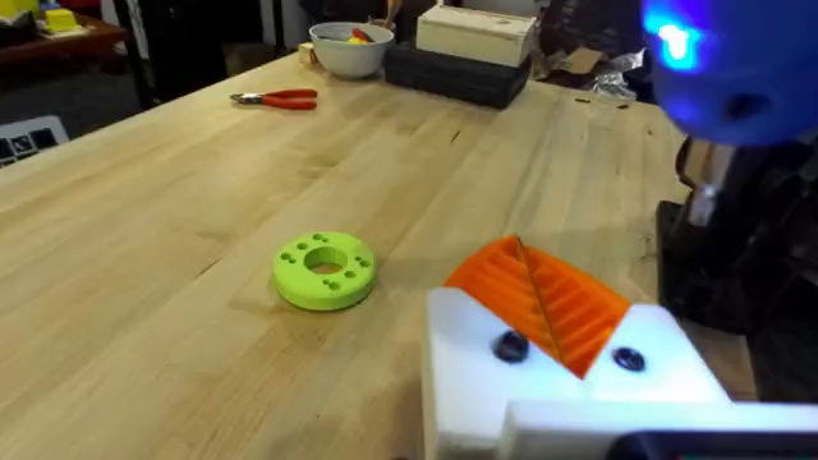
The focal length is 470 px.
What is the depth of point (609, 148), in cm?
68.4
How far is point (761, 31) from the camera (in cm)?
6.7
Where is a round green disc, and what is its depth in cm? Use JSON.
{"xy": [325, 261], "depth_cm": 41.9}
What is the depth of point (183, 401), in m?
0.306
